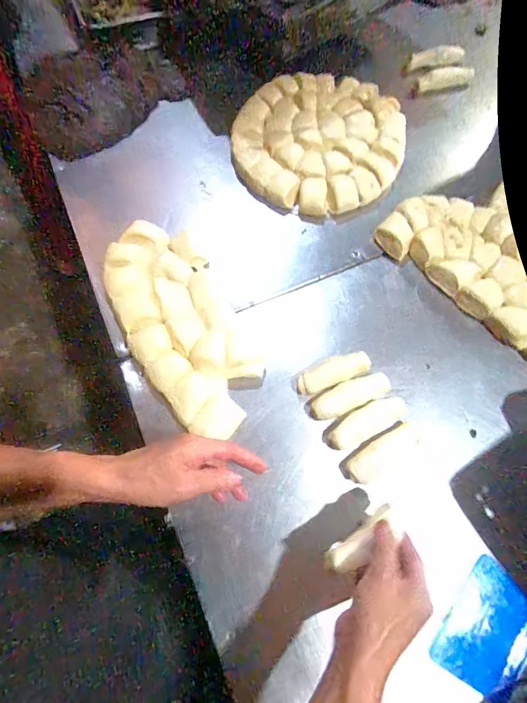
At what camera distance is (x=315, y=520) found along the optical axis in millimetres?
461

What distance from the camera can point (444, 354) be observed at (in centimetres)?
54.7

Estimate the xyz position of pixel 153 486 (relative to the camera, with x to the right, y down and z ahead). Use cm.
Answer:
(-10.1, 12.4, 34.8)

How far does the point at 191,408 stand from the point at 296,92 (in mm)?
638

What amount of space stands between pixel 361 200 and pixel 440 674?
0.647m

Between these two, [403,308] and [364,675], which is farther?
[403,308]

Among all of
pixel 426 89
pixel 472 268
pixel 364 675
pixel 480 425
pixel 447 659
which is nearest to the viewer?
pixel 364 675

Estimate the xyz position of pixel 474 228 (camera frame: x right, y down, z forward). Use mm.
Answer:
(334, -195, 601)

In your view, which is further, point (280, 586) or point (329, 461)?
point (329, 461)

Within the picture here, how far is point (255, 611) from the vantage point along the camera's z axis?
421mm

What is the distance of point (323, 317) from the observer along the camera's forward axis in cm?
57.6

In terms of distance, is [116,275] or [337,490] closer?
[337,490]

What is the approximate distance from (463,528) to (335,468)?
0.557 feet

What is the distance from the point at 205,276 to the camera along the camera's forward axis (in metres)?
0.588

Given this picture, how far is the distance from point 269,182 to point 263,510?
523 mm

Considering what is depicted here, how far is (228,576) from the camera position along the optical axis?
0.438 metres

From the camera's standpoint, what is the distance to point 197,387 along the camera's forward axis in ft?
1.688

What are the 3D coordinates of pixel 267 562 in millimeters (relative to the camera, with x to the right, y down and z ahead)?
(4, 246, 444)

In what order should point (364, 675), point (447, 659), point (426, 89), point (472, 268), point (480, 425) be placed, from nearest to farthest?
point (364, 675), point (447, 659), point (480, 425), point (472, 268), point (426, 89)

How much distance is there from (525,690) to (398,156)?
75.2 centimetres

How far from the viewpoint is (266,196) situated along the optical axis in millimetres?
659

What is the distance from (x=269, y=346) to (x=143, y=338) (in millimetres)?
178

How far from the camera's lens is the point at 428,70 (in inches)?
30.57
